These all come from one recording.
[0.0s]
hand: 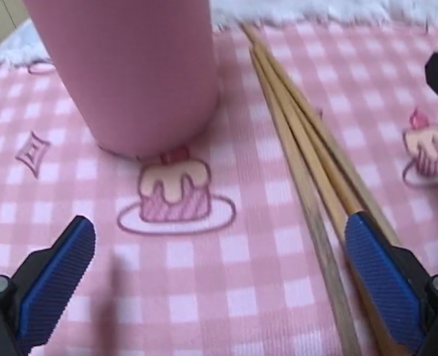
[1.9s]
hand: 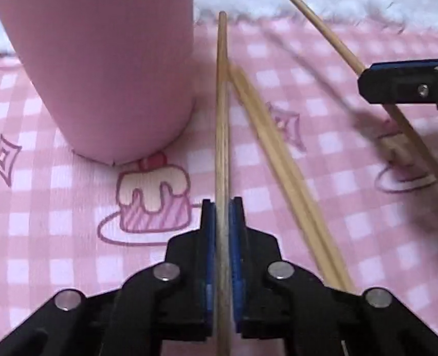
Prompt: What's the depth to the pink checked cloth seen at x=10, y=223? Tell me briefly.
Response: Somewhere near 136 mm.

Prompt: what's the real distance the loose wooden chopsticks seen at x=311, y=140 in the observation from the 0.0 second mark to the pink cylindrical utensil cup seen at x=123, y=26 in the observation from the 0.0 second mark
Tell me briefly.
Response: 109 mm or so.

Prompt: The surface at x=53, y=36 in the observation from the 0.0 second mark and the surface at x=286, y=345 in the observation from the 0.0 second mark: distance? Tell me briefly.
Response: About 151 mm.

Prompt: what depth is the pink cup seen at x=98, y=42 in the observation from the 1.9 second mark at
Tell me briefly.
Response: 86 mm, roughly.

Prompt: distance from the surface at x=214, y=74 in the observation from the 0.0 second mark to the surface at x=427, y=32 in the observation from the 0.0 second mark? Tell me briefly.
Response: Estimated: 196 mm.

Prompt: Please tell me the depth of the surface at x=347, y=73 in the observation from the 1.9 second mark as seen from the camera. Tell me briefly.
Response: Around 192 mm.

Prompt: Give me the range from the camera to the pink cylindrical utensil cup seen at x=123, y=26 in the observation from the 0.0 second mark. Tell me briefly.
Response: About 95 mm from the camera.

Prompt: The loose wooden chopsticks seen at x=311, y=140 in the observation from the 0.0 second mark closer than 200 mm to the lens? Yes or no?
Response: yes

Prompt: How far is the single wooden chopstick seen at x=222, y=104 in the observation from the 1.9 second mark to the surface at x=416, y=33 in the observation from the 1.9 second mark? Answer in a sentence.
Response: The distance is about 205 mm.

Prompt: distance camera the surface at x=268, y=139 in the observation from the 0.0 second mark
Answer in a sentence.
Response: It's roughly 164 mm from the lens.

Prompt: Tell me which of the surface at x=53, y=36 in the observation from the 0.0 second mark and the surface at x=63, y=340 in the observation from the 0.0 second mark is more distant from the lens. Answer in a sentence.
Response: The surface at x=63, y=340 in the observation from the 0.0 second mark is the farther one.

